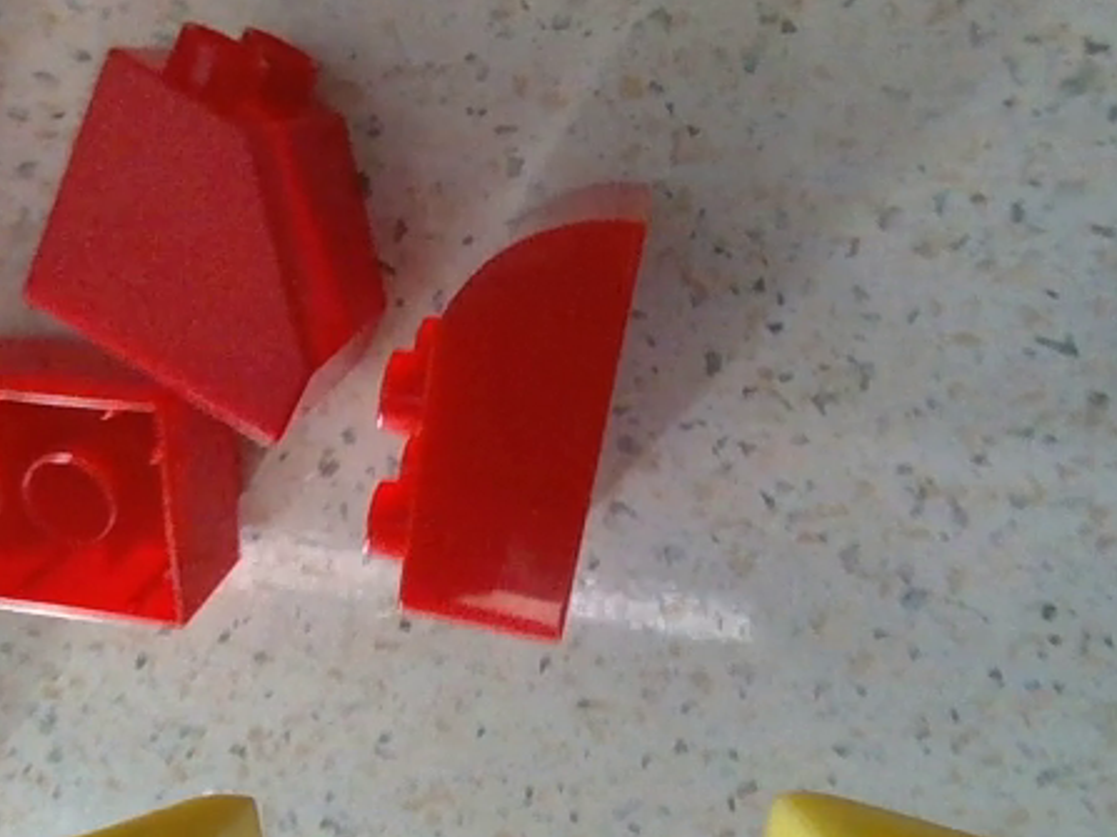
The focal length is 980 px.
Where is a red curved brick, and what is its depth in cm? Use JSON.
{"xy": [498, 445], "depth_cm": 10.3}
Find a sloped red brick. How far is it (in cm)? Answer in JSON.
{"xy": [206, 231], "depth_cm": 9.8}
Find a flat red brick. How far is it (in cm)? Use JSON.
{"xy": [6, 483], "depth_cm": 12.5}
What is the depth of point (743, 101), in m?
0.12
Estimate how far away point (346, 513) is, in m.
0.14
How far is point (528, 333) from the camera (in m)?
0.10
